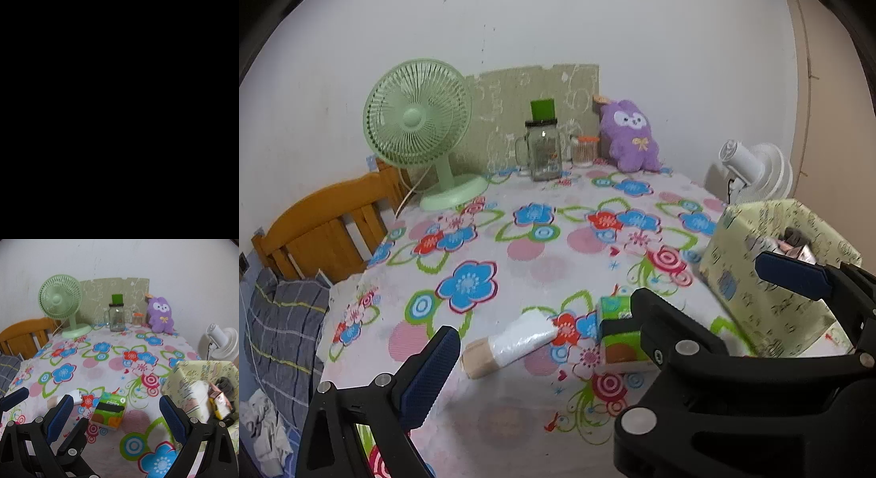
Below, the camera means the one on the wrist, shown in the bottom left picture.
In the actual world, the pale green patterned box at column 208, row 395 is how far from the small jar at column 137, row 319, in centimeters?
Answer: 50.7 centimeters.
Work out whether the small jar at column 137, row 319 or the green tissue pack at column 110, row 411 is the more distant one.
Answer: The small jar.
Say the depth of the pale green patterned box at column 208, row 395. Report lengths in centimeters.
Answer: 17.3 centimeters.
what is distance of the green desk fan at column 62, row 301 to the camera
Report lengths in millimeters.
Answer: 387 millimeters.
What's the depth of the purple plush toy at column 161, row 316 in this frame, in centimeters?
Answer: 52.0 centimeters.
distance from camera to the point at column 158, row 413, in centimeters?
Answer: 21.2 centimeters.
